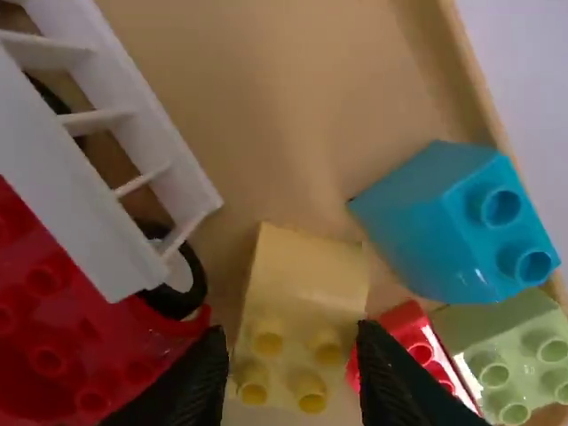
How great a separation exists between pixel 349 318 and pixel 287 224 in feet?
0.106

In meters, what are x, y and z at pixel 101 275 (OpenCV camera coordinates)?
(-0.036, 0.011, 0.064)

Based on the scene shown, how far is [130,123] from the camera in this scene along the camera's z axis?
0.089 metres

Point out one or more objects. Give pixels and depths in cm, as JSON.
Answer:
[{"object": "pale yellow block", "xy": [306, 276], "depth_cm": 8.9}, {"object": "blue block", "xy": [444, 223], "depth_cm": 7.5}, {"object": "light green block", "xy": [510, 347], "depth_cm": 9.7}]

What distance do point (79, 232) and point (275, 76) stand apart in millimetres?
60

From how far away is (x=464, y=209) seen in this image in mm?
74

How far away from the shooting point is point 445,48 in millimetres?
89

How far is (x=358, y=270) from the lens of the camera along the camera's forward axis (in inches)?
3.69

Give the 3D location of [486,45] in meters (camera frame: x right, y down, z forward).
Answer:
(0.052, -0.046, 0.092)

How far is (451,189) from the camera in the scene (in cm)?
7.3

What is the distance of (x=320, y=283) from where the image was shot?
0.089 meters

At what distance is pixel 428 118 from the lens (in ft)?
0.310

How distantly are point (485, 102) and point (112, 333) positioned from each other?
111mm

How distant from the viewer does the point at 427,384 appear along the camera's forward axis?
0.061m

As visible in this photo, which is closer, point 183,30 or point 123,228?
point 123,228

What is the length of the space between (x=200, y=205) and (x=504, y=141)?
0.085m

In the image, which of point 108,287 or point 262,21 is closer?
point 108,287
